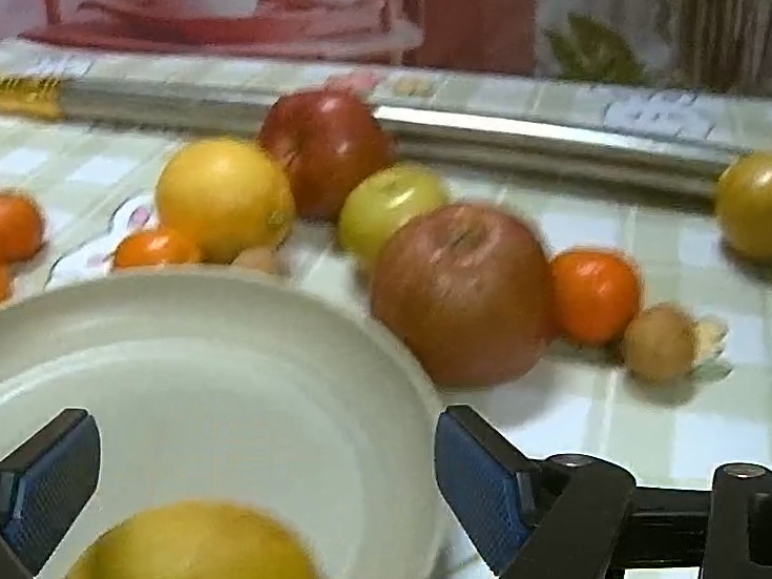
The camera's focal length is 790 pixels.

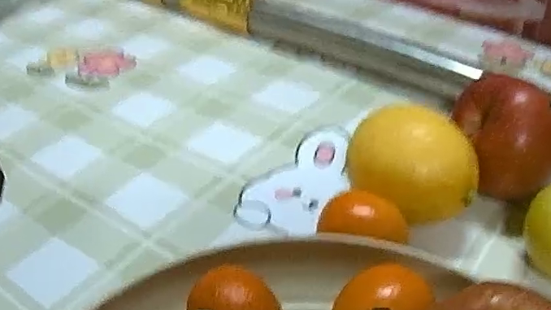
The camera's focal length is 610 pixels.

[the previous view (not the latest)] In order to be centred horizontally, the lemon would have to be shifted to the right.
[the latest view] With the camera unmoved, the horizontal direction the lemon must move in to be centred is left.
